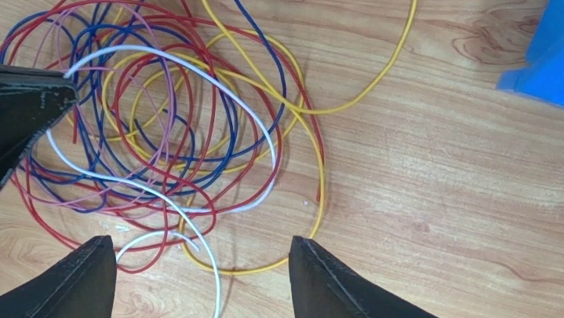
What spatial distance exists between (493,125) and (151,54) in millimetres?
189

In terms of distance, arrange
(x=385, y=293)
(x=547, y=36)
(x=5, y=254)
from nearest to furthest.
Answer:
(x=385, y=293)
(x=547, y=36)
(x=5, y=254)

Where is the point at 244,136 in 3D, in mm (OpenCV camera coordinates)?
(-23, -13, 294)

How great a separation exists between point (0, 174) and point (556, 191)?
0.896ft

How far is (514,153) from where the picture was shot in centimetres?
28.4

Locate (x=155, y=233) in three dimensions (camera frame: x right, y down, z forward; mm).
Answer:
(-79, 46, 307)

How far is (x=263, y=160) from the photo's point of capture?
29.6 centimetres

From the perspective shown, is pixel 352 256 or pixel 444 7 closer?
pixel 444 7

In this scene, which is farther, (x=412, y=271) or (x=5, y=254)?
(x=5, y=254)

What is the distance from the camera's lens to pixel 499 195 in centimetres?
28.7

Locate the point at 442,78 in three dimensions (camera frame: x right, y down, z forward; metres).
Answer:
(0.082, -0.041, 0.281)

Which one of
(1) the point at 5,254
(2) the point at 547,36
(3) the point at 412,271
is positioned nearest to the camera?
(2) the point at 547,36

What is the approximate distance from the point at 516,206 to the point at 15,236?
0.30m

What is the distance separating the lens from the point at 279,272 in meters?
0.30

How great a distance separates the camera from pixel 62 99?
8.64 inches

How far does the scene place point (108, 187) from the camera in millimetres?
302

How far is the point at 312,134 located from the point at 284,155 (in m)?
0.02

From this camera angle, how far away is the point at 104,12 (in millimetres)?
289

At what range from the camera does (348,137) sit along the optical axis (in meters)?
0.29

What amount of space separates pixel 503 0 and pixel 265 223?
0.17 metres

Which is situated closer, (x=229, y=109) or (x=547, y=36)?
(x=547, y=36)

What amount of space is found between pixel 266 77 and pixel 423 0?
88mm

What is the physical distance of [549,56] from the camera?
0.21m
